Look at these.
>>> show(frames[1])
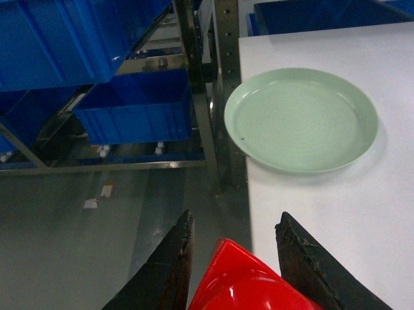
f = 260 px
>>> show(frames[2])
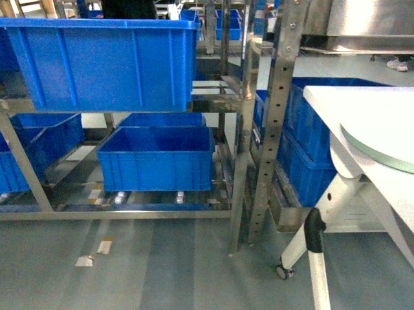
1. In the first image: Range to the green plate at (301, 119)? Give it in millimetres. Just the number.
363
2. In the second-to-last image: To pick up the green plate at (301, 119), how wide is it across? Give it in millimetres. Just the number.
191
